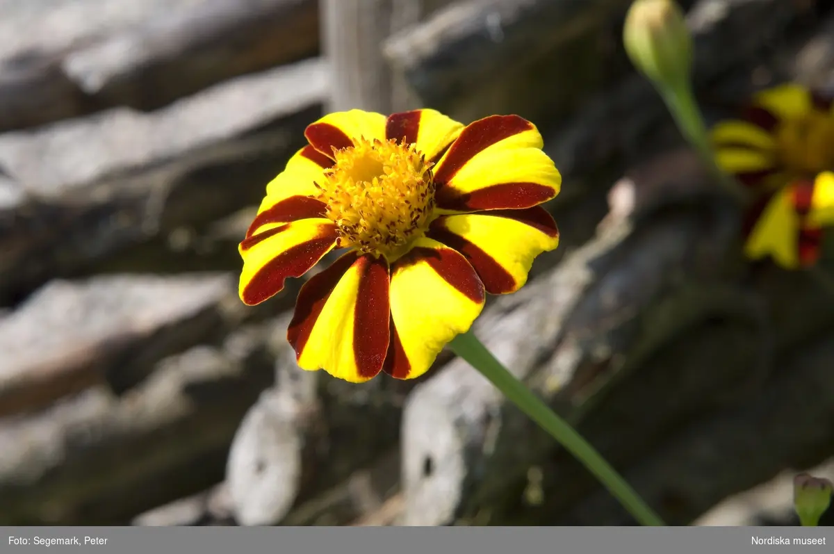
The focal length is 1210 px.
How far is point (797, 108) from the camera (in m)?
0.239
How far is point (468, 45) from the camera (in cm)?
22.4
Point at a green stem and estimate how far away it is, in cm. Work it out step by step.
Position in the image: (553, 425)
Edges: (458, 336), (663, 525)
Size in pixels = sqrt((663 - 458)^2 + (525 - 336)^2) = 279 px
Physical size ≈ 3.9 cm
Distance from the camera = focal length * physical size / size in pixels = 1210 * 3.9 / 279 = 16.9 cm
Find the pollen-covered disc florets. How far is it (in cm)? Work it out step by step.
Position in the image: (379, 196)
Edges: (372, 141), (389, 261)
Size in pixels = sqrt((389 - 372)^2 + (261 - 141)^2) = 121 px
Physical size ≈ 1.6 cm
Distance from the camera = focal length * physical size / size in pixels = 1210 * 1.6 / 121 = 16.0 cm
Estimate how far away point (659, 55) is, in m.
0.215
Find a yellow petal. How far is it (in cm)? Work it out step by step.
Position in the image: (429, 304)
Edges: (406, 378), (447, 248)
Size in pixels = sqrt((447 - 406)^2 + (378 - 248)^2) = 136 px
Physical size ≈ 1.7 cm
Distance from the camera = focal length * physical size / size in pixels = 1210 * 1.7 / 136 = 15.1 cm
